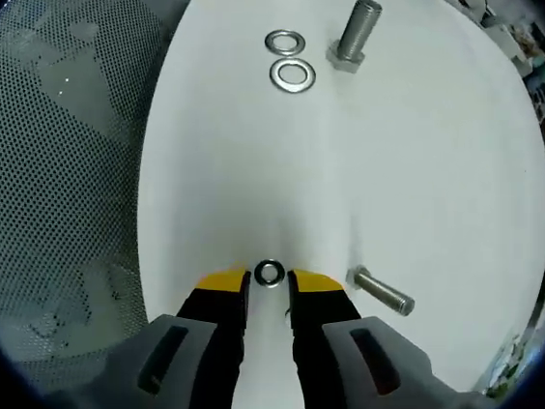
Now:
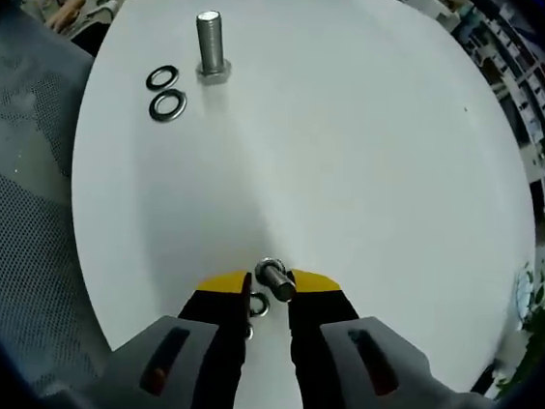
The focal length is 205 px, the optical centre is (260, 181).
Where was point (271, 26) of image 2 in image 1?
[391, 29]
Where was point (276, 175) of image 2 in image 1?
[388, 187]
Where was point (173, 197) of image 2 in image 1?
[288, 179]
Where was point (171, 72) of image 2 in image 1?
[296, 40]
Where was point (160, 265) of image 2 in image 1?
[253, 248]
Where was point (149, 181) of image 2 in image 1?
[262, 152]
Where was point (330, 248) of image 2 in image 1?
[406, 267]
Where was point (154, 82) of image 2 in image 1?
[274, 44]
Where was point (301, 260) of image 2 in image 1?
[383, 272]
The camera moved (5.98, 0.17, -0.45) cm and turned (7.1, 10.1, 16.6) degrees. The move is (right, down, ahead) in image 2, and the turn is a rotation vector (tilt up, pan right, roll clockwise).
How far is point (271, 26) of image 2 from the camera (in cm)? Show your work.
In image 1: (391, 29)
Lens distortion: too large to triangulate
Depth ~ 21.4 cm
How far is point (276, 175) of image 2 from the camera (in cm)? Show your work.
In image 1: (388, 187)
Lens distortion: too large to triangulate
Depth ~ 15.3 cm
